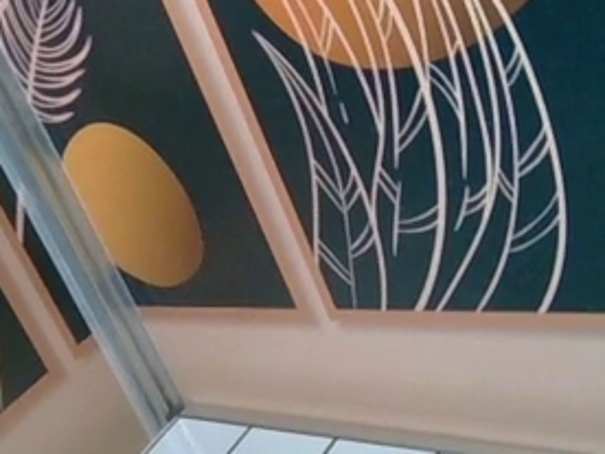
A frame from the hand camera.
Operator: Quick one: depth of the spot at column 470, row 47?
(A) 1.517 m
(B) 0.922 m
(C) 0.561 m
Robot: (C) 0.561 m
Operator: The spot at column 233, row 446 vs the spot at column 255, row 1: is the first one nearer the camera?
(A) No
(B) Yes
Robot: (A) No
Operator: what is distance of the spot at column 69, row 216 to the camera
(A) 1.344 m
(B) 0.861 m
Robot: (B) 0.861 m
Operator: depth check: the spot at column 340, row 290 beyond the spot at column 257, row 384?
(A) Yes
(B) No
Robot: (B) No
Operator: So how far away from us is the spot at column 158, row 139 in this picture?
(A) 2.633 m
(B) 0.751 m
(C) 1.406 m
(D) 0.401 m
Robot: (B) 0.751 m
